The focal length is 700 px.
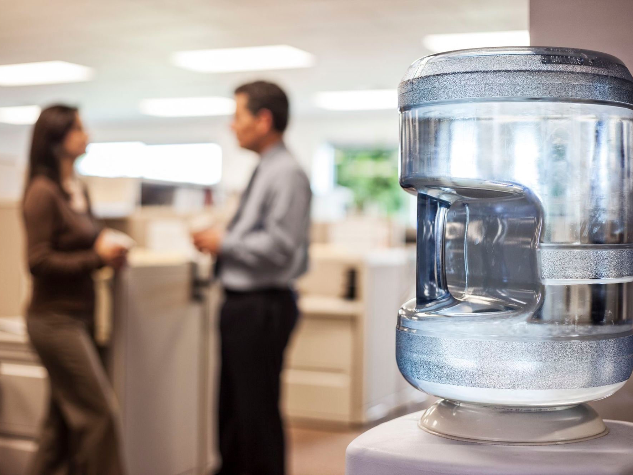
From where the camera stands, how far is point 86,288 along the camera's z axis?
2204 millimetres

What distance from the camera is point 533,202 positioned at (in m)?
0.70

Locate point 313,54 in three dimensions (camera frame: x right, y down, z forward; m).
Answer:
(-0.03, -1.65, 6.29)

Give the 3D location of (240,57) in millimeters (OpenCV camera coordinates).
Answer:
(-696, -1648, 6407)

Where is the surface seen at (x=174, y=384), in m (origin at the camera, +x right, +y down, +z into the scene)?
(-0.54, 0.56, 2.67)

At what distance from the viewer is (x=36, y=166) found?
2.19 meters

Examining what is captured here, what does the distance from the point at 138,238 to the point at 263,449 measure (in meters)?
1.60

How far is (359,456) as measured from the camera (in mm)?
674

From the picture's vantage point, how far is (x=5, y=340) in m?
2.46

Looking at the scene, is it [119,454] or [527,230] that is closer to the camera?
[527,230]

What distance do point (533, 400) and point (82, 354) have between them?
5.63 feet

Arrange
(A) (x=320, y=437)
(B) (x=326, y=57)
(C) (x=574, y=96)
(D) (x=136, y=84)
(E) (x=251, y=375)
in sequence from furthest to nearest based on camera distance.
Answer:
1. (D) (x=136, y=84)
2. (B) (x=326, y=57)
3. (A) (x=320, y=437)
4. (E) (x=251, y=375)
5. (C) (x=574, y=96)

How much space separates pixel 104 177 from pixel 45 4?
161 centimetres

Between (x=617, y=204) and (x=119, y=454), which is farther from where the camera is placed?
(x=119, y=454)

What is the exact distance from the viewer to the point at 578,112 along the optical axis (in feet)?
2.30

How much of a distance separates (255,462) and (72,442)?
1.92ft

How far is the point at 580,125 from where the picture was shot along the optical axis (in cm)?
70

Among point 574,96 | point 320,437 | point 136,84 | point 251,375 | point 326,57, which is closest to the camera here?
point 574,96

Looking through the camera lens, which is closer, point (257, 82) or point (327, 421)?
point (257, 82)

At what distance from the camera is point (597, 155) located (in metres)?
0.71

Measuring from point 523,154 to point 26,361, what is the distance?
87.2 inches

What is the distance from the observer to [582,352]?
672 mm

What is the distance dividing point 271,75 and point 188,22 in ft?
6.17
